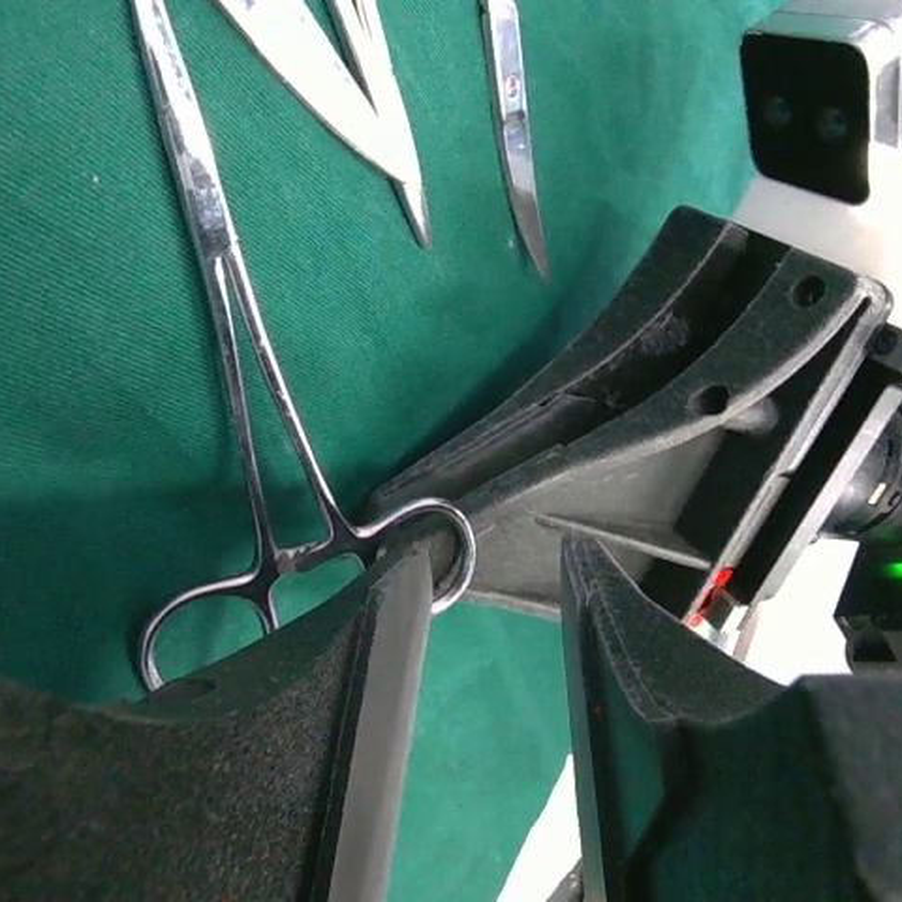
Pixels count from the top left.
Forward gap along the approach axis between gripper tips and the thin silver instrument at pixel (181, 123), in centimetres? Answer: 2.1 centimetres along the approach axis.
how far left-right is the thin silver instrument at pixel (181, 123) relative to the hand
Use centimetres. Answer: From here, 4.2 centimetres left.
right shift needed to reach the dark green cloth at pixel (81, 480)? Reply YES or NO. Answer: NO.
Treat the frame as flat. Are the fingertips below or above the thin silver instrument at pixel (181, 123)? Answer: In the frame, the fingertips are below the thin silver instrument at pixel (181, 123).
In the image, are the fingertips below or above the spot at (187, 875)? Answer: In the image, the fingertips are above the spot at (187, 875).
